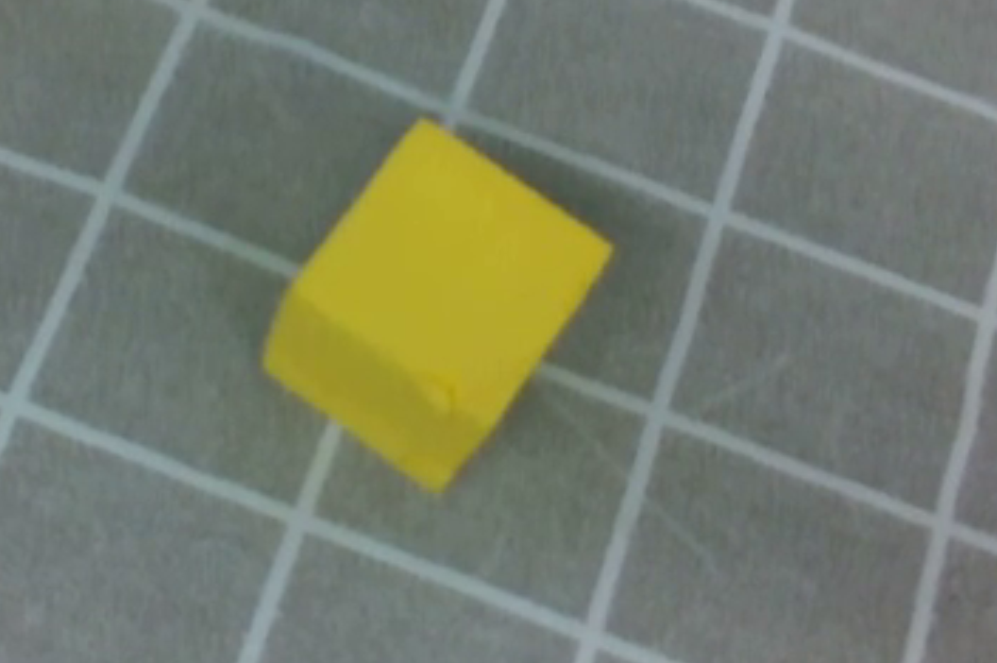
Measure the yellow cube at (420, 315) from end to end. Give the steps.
Real span ≈ 4.5 cm
Edges: (343, 426), (515, 180)
Apparent span = √((515 - 343)² + (426 - 180)²) = 300 px
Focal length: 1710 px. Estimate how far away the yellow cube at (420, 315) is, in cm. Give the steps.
Distance = focal length × real span / apparent span = 1710 × 4.5 / 300 = 25.6 cm
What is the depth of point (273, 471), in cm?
26.1
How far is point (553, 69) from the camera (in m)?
0.291
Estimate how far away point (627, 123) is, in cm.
29.0
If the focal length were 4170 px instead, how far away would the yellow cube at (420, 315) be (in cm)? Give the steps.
Distance = focal length × real span / apparent span = 4170 × 4.5 / 300 = 62.5 cm
